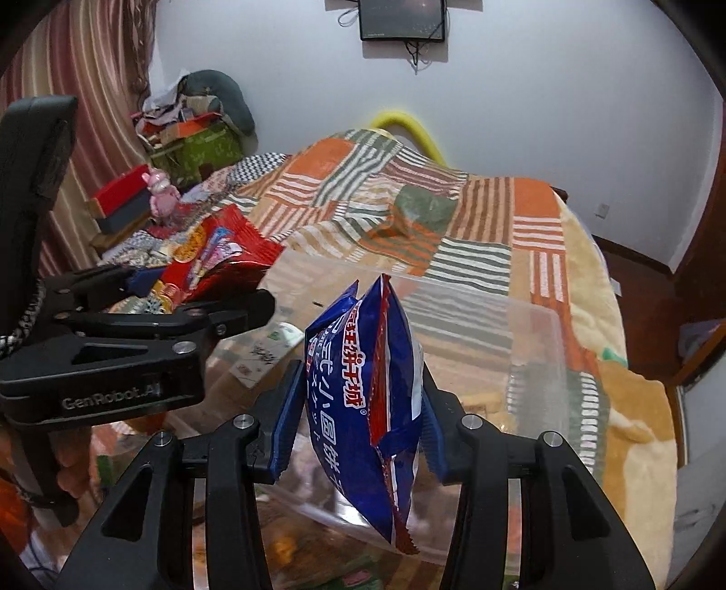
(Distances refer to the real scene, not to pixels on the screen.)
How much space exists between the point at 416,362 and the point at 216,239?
0.106 metres

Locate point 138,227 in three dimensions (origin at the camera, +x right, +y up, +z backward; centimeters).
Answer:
(-82.9, 28.6, -81.5)

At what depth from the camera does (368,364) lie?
0.288 ft

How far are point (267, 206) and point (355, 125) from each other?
108.0cm

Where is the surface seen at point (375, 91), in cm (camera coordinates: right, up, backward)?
(10.6, 106.6, -113.5)

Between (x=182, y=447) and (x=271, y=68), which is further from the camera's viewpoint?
(x=271, y=68)

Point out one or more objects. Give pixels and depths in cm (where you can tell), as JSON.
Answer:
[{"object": "clear box", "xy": [536, 345]}, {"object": "blue biscuit bag", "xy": [363, 409], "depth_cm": 8.5}]

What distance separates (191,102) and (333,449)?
192.6 centimetres

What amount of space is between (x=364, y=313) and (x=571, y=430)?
194mm

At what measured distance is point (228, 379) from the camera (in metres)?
0.178

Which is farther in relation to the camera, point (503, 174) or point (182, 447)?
point (503, 174)

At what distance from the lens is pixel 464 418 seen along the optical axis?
0.251 feet

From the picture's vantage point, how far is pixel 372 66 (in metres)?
1.028

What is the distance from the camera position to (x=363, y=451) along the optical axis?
0.277ft

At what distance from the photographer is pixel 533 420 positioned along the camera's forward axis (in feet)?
0.548

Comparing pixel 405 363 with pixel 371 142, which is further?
pixel 371 142

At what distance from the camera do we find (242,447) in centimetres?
6.6

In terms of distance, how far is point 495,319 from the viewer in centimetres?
25.0
